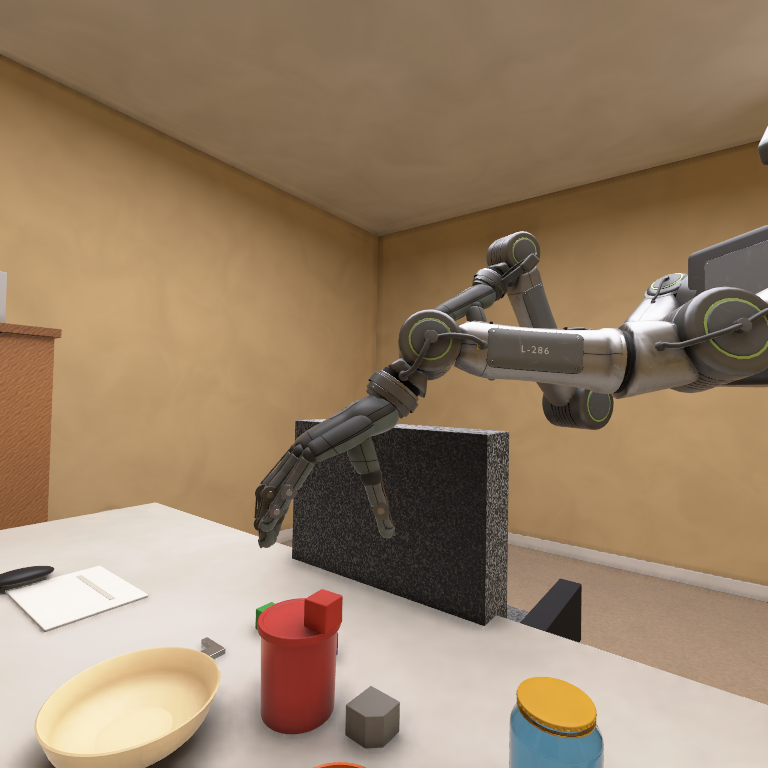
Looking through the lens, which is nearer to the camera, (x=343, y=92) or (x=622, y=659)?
(x=622, y=659)

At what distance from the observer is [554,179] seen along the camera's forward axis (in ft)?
10.38

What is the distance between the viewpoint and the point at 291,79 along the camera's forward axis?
2.21m

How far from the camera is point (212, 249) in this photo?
2946 mm

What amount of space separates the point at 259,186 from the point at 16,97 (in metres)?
1.41

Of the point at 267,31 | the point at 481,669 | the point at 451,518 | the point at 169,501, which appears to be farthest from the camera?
the point at 169,501

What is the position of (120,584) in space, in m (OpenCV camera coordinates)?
(-0.512, 0.389, 0.864)

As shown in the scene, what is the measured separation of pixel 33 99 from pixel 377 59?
5.556ft

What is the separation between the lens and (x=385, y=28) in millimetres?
1891

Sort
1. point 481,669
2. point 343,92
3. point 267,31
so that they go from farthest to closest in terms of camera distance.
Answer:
point 343,92, point 267,31, point 481,669

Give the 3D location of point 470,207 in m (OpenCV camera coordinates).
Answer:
(0.712, -1.453, 3.661)

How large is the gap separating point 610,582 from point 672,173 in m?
2.66

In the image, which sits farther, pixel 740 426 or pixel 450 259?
pixel 450 259

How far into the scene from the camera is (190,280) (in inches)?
111.19

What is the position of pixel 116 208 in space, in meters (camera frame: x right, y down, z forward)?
(-1.490, -0.978, 2.478)

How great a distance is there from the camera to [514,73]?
213.8 cm

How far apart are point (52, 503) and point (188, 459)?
2.392ft

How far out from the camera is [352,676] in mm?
604

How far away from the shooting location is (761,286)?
31.97 inches

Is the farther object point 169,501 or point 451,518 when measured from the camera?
point 169,501

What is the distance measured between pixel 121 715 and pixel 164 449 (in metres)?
2.41

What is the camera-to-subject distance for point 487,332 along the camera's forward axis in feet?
1.67

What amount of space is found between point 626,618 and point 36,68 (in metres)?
4.05
